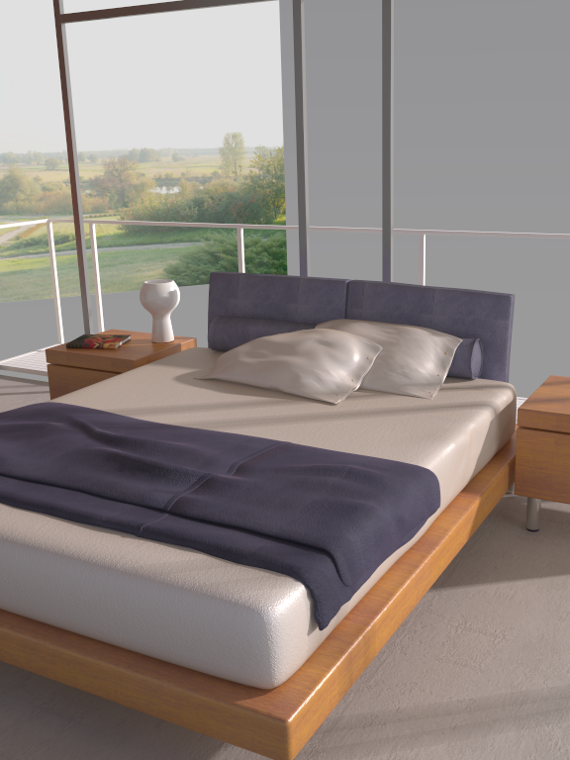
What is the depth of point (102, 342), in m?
4.933
